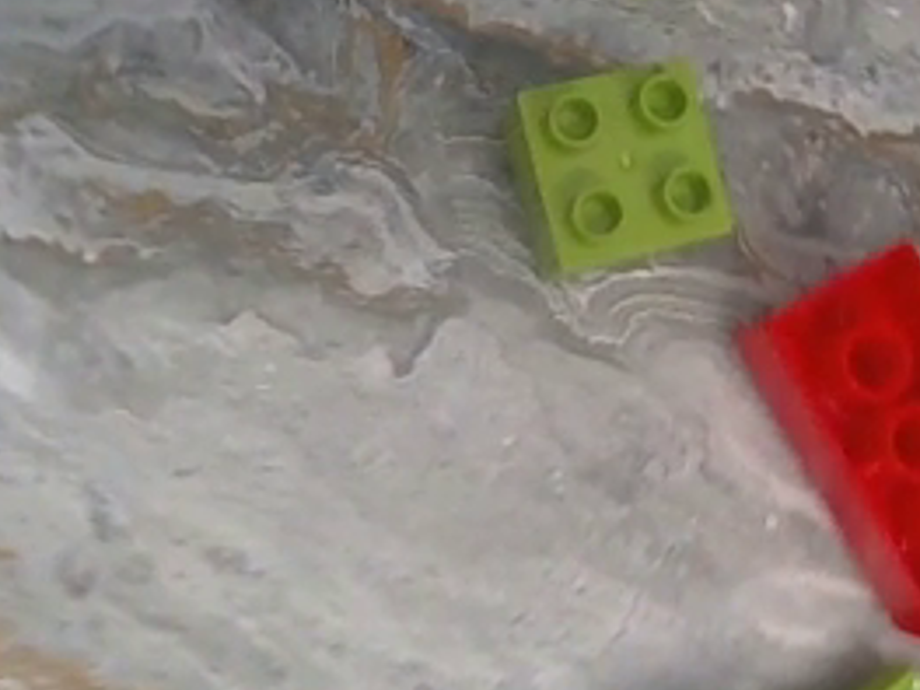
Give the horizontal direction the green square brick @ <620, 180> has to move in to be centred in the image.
left
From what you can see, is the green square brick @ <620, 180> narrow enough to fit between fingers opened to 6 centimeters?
yes
